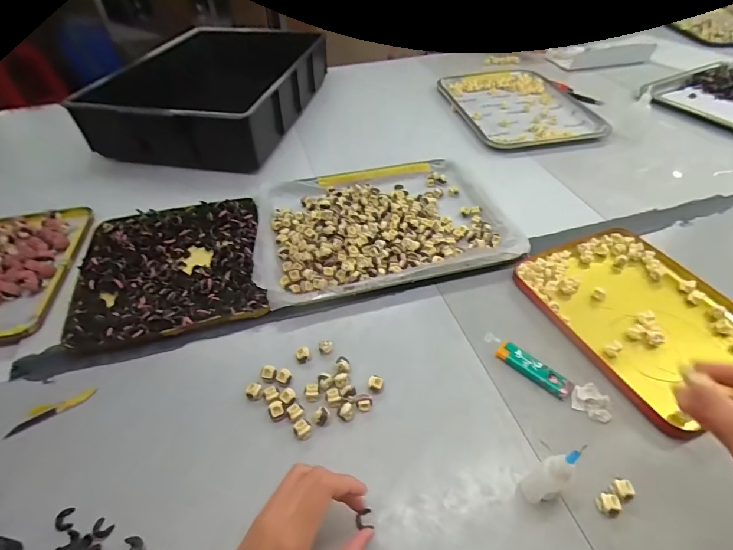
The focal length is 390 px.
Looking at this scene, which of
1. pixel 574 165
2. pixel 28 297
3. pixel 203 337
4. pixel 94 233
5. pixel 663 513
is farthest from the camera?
pixel 574 165

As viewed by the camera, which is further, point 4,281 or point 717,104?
point 717,104

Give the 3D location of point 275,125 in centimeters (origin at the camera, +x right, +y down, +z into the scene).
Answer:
(-17.0, -28.0, 72.6)

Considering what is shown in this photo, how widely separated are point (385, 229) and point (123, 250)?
0.346 m

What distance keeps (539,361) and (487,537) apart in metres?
0.179

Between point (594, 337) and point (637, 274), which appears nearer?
point (594, 337)

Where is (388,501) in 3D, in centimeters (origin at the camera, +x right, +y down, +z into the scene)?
(1.9, 19.5, 33.3)

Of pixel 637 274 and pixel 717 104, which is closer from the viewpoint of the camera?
pixel 637 274

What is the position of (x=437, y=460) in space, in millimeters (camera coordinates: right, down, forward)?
(66, 173, 360)

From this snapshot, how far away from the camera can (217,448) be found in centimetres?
39.1

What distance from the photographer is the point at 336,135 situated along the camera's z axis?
787 millimetres

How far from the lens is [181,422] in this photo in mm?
411

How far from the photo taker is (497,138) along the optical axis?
29.69 inches

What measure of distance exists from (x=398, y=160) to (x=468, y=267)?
30.1 centimetres

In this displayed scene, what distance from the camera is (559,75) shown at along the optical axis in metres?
0.980

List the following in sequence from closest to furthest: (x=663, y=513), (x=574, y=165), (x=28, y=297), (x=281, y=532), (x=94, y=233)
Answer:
(x=281, y=532), (x=663, y=513), (x=28, y=297), (x=94, y=233), (x=574, y=165)

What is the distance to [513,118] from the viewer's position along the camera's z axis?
0.827 metres

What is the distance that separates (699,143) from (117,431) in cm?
103.7

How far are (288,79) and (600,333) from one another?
67.6 centimetres

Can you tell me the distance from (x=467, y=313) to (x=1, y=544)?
0.470 meters

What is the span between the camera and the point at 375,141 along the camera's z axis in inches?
30.23

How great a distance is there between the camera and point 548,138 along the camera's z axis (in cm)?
76.3

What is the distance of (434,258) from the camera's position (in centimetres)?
52.3
